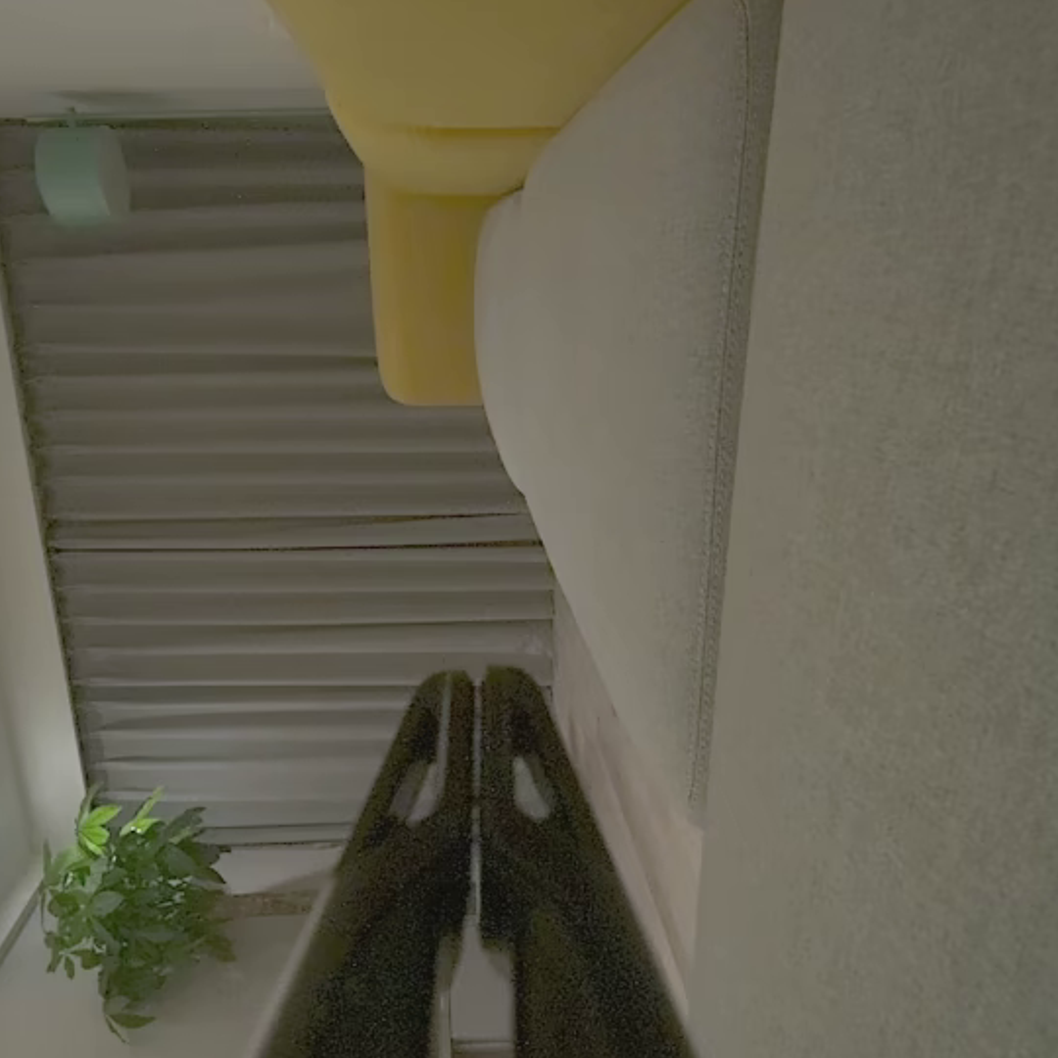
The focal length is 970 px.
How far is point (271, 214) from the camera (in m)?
3.455
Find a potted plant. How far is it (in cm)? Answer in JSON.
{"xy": [132, 908], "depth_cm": 343.3}
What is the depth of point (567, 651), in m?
3.684
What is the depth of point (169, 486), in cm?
377.9
